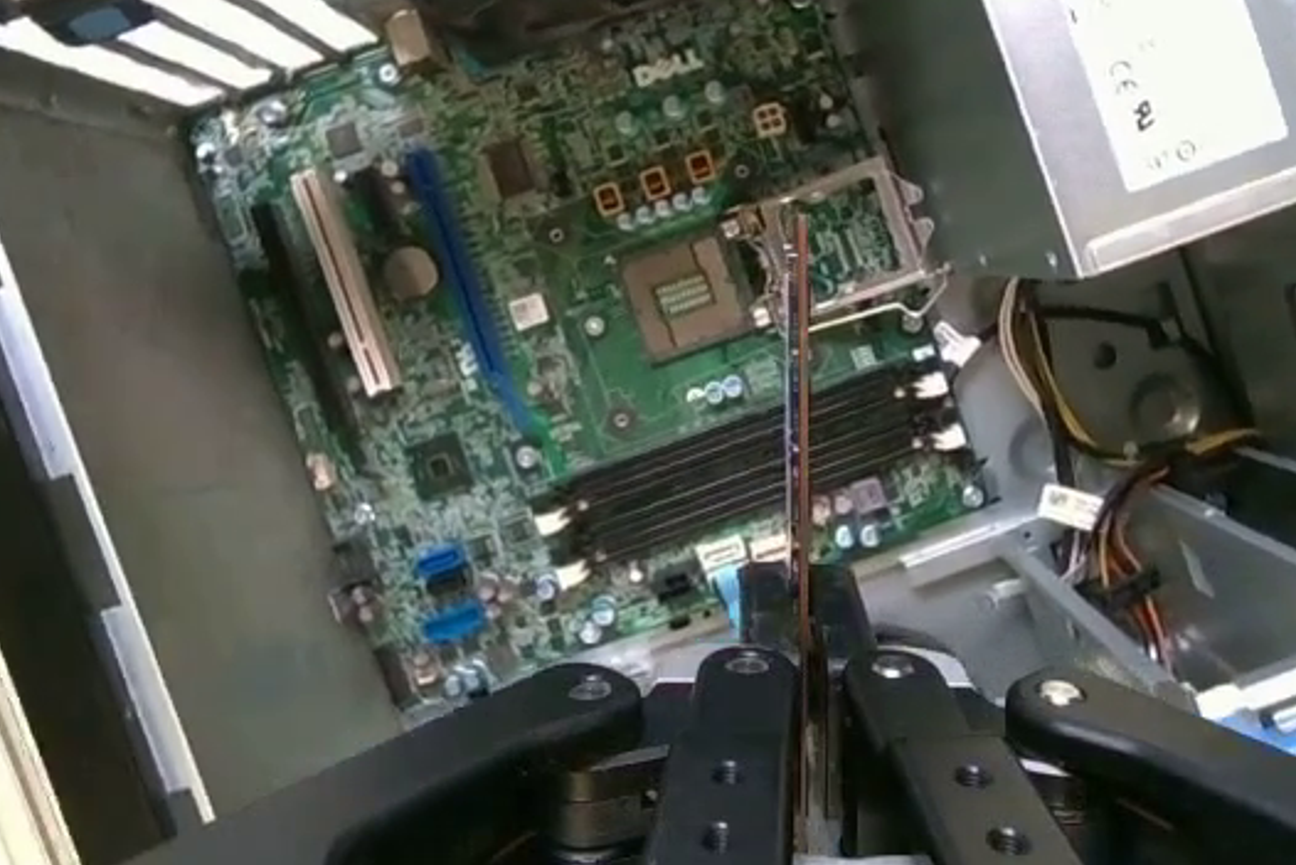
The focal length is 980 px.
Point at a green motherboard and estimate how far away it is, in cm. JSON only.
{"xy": [540, 442], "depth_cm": 37.4}
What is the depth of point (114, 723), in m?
0.22
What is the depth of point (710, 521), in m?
0.37
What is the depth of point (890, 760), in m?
0.09
